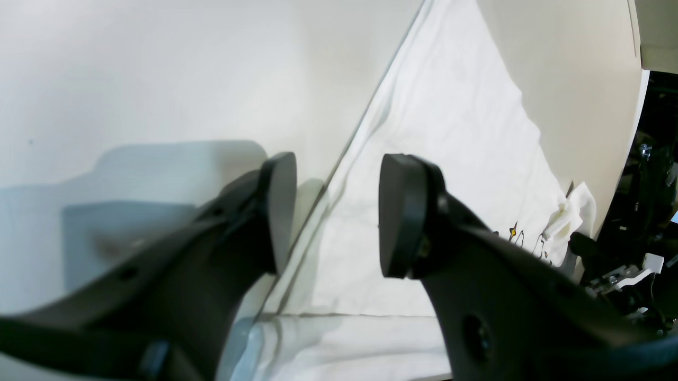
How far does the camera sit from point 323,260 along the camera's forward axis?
186 mm

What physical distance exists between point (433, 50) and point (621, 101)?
2.187ft

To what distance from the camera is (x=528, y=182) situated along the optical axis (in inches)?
14.69

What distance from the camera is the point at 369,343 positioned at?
0.232m

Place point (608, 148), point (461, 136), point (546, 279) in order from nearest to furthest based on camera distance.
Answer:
point (546, 279) < point (461, 136) < point (608, 148)

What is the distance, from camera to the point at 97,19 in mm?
101

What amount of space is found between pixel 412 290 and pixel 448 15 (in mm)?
222

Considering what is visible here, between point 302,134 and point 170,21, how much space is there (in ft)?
0.244

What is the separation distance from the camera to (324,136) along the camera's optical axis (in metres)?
0.168

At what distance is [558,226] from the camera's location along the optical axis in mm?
481

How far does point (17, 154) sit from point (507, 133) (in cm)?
35.9

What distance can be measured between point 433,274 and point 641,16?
85.4cm

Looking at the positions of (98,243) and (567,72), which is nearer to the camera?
(98,243)

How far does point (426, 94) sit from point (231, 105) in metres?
0.141

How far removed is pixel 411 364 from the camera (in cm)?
27.8

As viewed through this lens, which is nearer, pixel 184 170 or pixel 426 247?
pixel 426 247

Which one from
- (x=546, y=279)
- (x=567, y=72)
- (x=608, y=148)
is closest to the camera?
(x=546, y=279)

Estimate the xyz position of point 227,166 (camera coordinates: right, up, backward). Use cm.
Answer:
(-5.7, 1.3, -13.9)

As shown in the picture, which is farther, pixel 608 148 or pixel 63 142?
pixel 608 148

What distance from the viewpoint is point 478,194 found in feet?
0.977

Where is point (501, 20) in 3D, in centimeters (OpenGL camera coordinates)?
(13.9, 15.4, -25.3)

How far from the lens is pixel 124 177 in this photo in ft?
0.380

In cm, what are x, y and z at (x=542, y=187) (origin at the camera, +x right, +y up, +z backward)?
(28.1, 0.8, -40.7)
